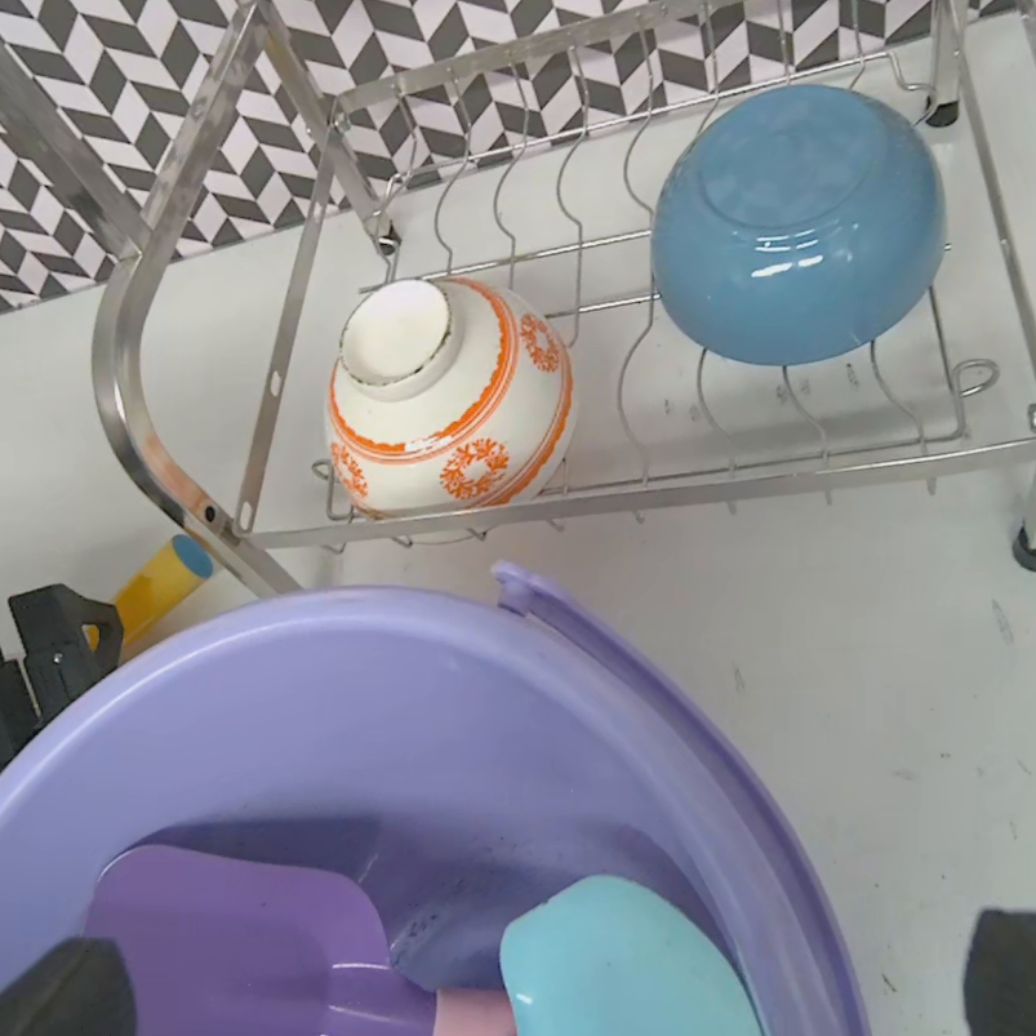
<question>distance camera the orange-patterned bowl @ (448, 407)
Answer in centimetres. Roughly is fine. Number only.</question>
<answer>32</answer>
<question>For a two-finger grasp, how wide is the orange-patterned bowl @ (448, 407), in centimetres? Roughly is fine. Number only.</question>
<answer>10</answer>
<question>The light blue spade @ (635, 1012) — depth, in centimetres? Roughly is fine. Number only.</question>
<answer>20</answer>
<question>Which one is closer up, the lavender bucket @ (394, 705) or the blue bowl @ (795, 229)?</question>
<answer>lavender bucket</answer>
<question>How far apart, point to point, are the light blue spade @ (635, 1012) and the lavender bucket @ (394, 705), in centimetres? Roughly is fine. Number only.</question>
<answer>9</answer>
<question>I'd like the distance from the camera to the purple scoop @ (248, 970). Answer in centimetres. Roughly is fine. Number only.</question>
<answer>24</answer>
